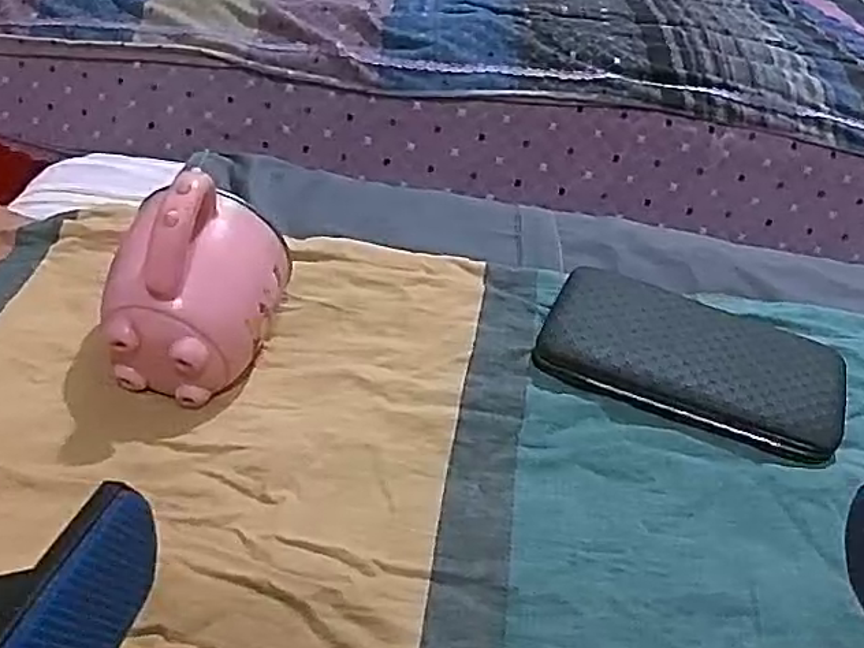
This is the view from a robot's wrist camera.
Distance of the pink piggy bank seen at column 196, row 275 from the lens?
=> ~0.322 m
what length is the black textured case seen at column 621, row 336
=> ~0.152 m
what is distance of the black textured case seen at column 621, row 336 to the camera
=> ~0.401 m
